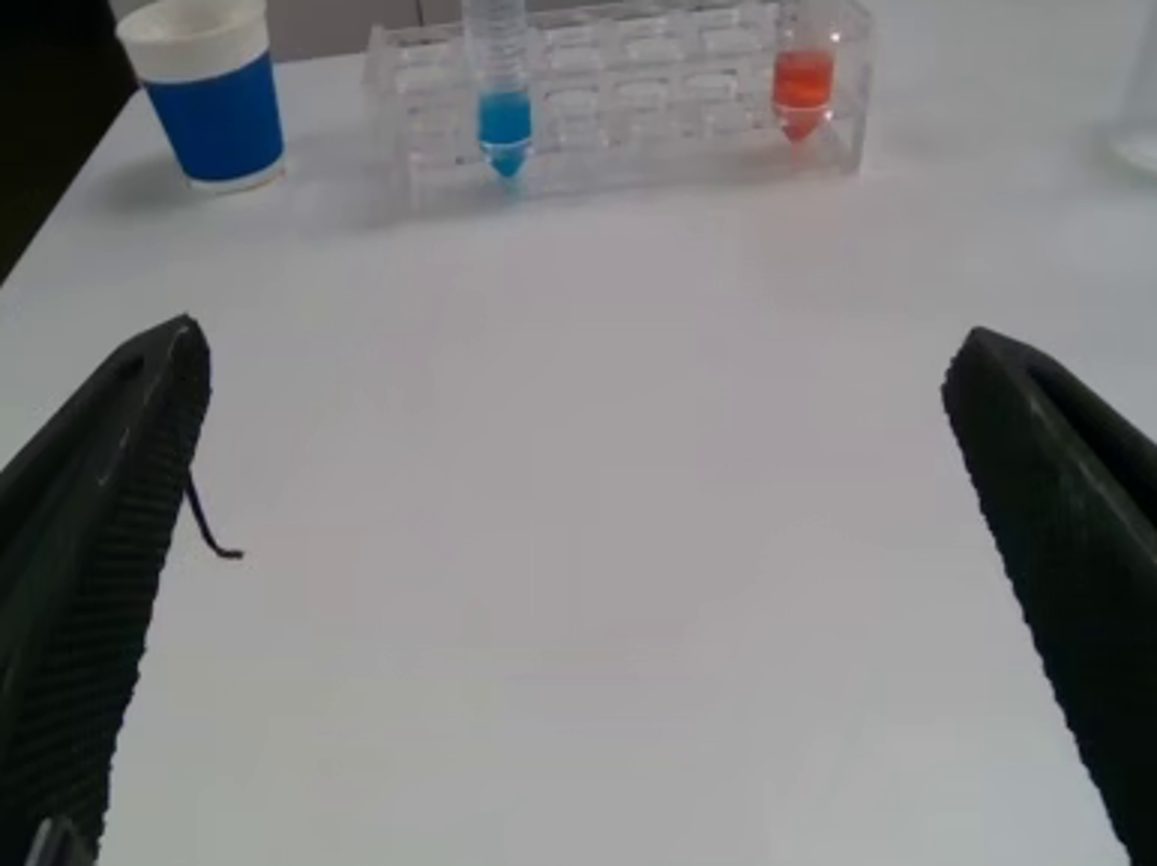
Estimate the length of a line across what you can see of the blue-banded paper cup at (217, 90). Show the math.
Actual size ≈ 6.2 cm
Opposite edges: (151, 99), (270, 83)
Size in the image = sqrt((270 - 151)^2 + (99 - 83)^2) = 120 px
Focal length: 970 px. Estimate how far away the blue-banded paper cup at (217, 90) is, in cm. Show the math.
Depth = focal length * actual size / size in the image = 970 * 6.2 / 120 = 50.1 cm
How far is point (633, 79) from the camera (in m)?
0.451
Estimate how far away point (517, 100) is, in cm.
46.0
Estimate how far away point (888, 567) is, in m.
0.299
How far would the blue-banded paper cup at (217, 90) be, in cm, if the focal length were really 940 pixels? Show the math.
Depth = focal length * actual size / size in the image = 940 * 6.2 / 120 = 48.6 cm
